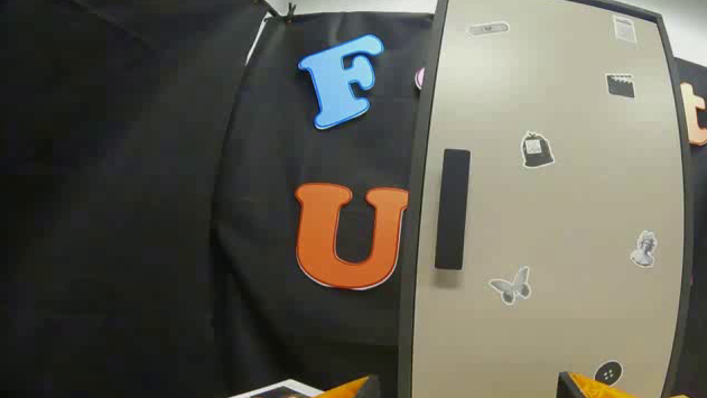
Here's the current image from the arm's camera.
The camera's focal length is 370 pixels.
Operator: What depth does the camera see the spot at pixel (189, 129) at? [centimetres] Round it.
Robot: 87
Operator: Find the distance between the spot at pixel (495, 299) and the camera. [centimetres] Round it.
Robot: 36
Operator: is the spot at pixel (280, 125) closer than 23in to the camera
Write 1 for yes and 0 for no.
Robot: 0
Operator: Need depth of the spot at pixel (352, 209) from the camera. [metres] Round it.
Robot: 0.90
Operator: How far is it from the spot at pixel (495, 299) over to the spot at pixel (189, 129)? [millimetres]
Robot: 863
